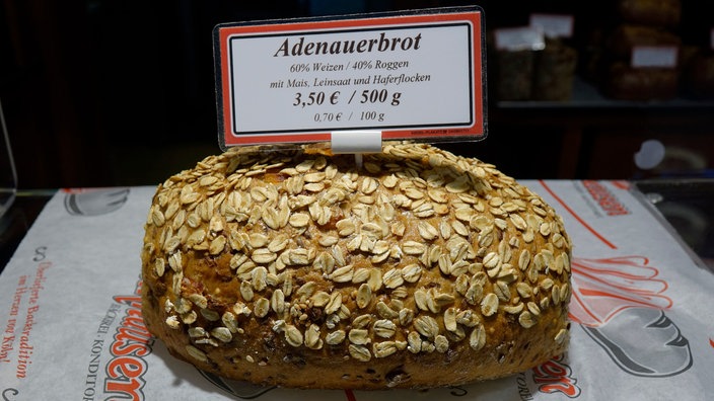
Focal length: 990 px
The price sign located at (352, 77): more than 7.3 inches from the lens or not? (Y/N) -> Y
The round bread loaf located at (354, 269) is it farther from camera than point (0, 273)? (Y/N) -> N
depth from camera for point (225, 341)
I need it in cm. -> ~42.7 centimeters
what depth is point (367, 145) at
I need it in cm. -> ~44.0 centimeters
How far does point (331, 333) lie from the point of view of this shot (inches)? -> ~16.4 inches
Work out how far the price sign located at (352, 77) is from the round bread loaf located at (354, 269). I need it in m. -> ~0.087 meters
